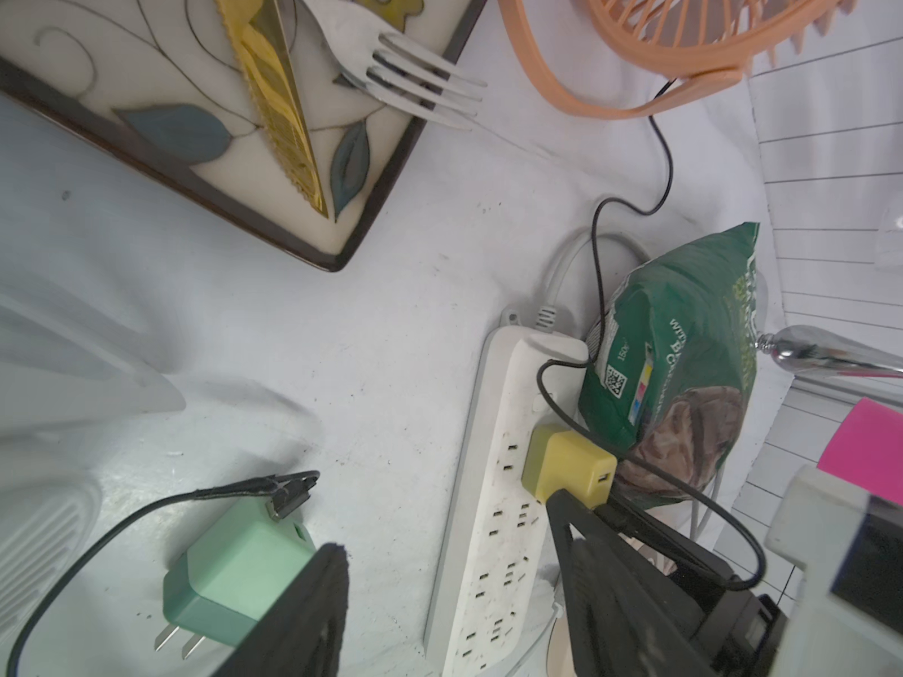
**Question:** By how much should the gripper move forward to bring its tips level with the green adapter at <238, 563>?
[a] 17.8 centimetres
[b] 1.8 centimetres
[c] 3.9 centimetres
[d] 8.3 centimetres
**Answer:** c

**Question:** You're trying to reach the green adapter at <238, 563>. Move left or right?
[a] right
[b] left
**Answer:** b

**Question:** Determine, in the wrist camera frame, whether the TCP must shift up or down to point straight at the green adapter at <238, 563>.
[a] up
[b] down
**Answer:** b

